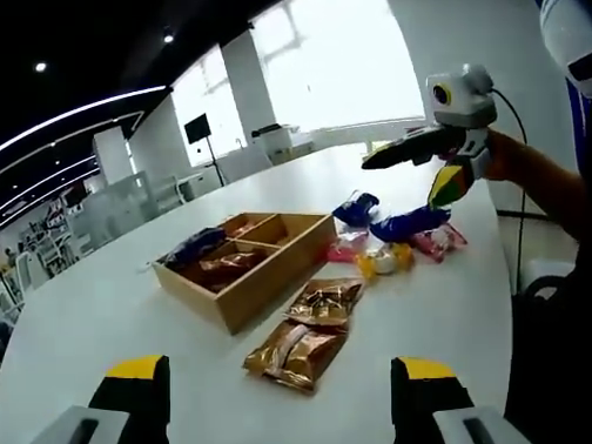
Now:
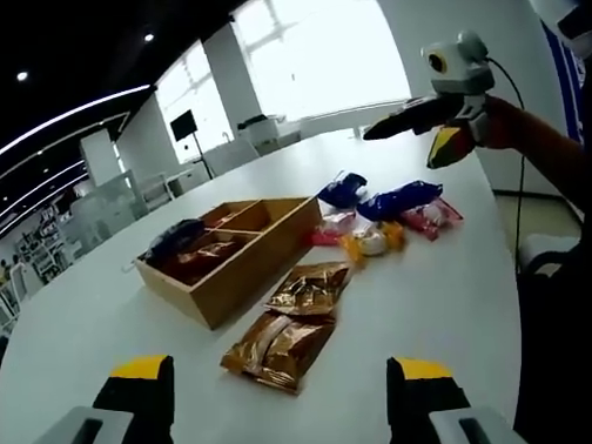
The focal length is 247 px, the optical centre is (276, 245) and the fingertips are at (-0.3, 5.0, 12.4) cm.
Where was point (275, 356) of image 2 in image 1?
[295, 360]
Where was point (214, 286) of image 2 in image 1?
[236, 294]
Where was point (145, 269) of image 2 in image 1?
[163, 272]
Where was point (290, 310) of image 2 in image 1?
[307, 320]
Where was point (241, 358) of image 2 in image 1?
[262, 362]
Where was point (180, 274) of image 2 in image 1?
[203, 280]
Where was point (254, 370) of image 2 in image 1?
[274, 372]
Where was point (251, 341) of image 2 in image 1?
[272, 346]
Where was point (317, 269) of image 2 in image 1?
[332, 284]
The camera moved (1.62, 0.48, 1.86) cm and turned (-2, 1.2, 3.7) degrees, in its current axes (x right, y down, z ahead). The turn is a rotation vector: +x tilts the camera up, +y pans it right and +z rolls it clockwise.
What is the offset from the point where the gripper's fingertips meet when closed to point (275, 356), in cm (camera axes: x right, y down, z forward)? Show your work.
Same point in image 1: (295, 360)
Lens distortion: too large to triangulate
Depth ~ 15.1 cm
Right of the camera ~ -0.1 cm
Down from the camera ~ 7.3 cm
From the fingertips = (right, down, depth) - fingertips = (-0.1, 7.3, 15.1) - (-0.3, 5.0, 12.4) = (0.2, 2.3, 2.7) cm
Is that point where the fingertips would close? no
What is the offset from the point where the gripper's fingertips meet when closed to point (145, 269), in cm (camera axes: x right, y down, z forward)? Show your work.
Same point in image 1: (163, 272)
Lens distortion: too large to triangulate
Depth ~ 29.2 cm
Right of the camera ~ -17.4 cm
Down from the camera ~ 3.2 cm
From the fingertips = (right, down, depth) - fingertips = (-17.4, 3.2, 29.2) - (-0.3, 5.0, 12.4) = (-17.1, -1.8, 16.8) cm
Is that point where the fingertips would close? no
